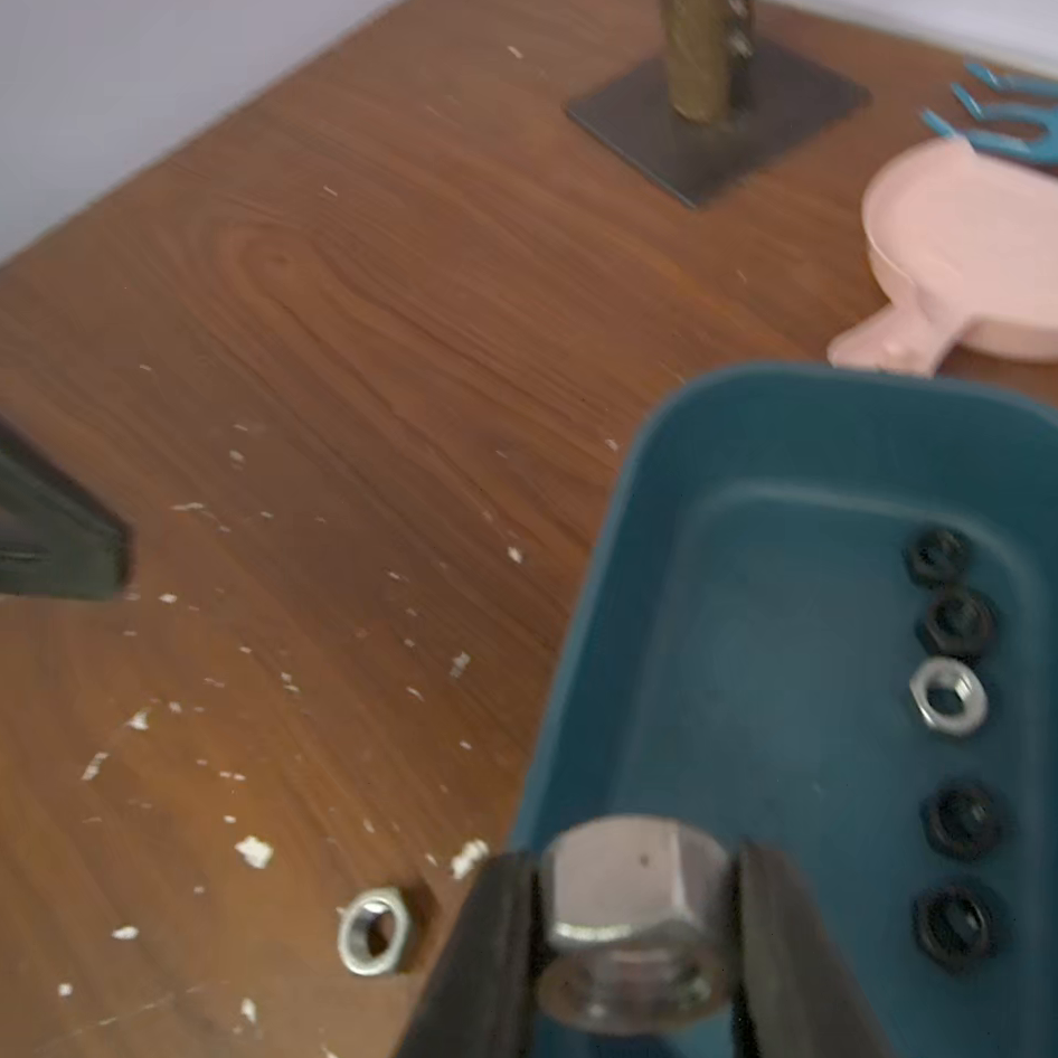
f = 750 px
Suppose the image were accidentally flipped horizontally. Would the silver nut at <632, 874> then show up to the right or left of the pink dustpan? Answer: right
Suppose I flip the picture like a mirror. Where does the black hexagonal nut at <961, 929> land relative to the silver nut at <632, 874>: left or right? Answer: left
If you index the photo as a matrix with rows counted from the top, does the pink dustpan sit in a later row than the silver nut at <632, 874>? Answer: no
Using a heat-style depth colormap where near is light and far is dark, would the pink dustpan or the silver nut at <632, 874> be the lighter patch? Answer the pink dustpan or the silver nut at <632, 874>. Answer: the silver nut
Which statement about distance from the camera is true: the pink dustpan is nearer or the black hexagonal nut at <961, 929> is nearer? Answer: the black hexagonal nut is nearer
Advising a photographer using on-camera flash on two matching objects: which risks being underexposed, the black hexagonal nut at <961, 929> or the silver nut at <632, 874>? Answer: the black hexagonal nut
